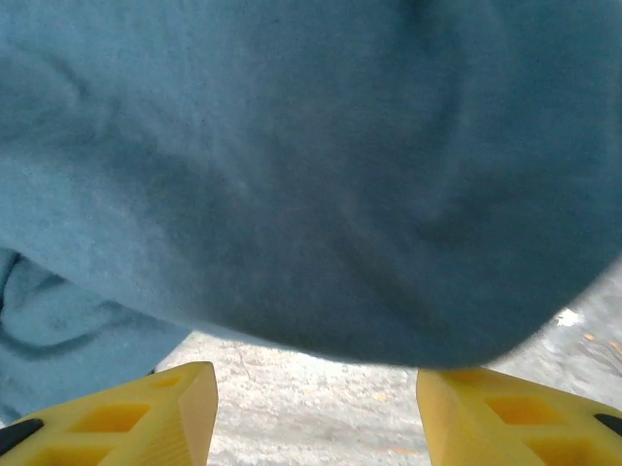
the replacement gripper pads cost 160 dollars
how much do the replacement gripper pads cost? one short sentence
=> they cost 160 dollars.
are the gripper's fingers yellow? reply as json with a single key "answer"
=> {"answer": "yes"}
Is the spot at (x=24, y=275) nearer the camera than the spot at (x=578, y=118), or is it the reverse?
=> the spot at (x=578, y=118)
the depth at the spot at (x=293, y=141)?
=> about 13.1 centimeters
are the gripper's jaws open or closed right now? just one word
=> open
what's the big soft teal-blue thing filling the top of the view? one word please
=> fabric
